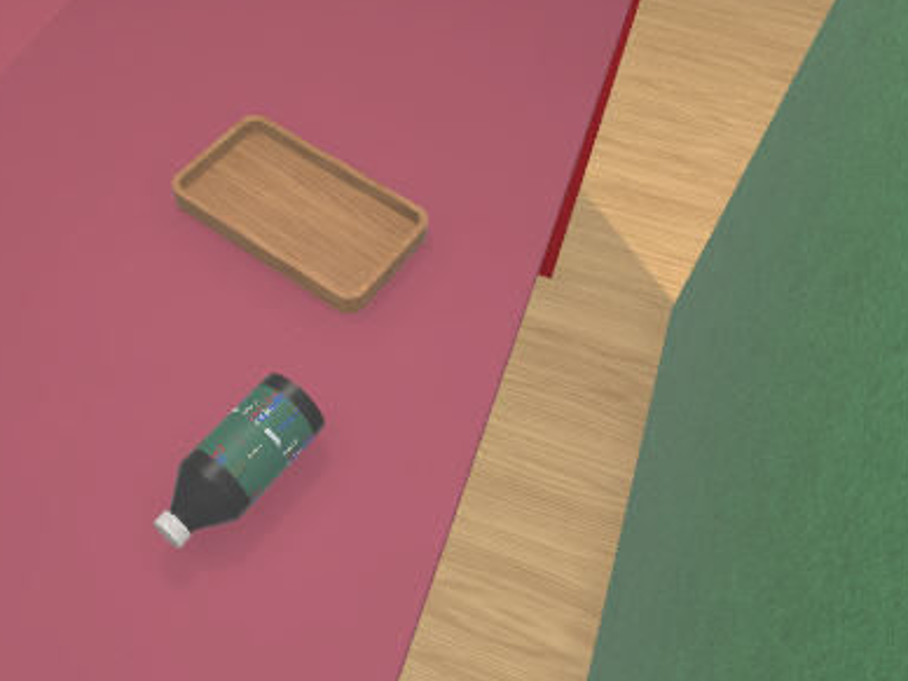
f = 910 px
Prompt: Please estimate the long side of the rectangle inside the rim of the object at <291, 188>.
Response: 23.8 centimeters.

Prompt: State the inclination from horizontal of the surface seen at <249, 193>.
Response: 0 degrees.

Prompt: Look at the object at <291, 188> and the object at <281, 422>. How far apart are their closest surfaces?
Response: 11.7 centimeters.

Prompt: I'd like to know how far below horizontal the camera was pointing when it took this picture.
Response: 58 degrees.

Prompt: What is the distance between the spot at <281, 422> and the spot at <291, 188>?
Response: 31.6 centimeters.

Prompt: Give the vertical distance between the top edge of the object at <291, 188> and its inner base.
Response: 1.9 centimeters.

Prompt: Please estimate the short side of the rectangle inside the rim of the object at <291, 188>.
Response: 12.7 centimeters.

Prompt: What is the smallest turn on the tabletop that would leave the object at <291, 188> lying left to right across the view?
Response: 34 degrees.

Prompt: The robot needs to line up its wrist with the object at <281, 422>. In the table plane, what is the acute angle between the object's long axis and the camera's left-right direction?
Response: 54 degrees.

